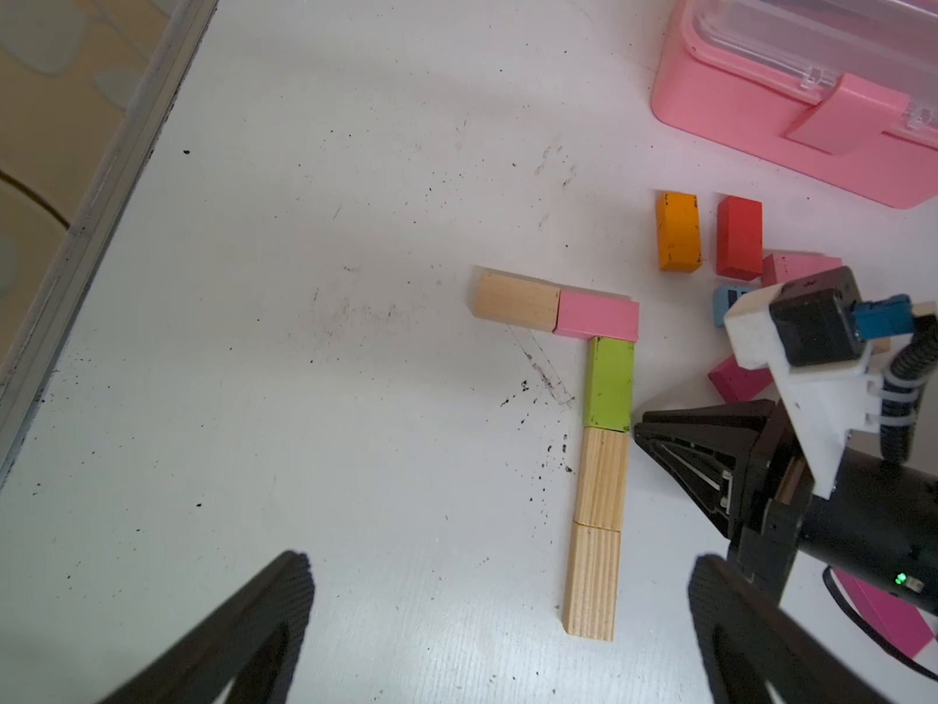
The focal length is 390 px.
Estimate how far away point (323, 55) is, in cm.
32.6
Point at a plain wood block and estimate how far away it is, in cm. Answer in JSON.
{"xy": [596, 546], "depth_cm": 24.9}
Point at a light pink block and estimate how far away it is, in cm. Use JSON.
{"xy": [592, 316], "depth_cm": 28.1}
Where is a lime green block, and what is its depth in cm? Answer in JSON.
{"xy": [612, 353], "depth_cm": 27.7}
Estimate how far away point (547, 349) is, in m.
0.288
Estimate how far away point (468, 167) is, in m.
0.314
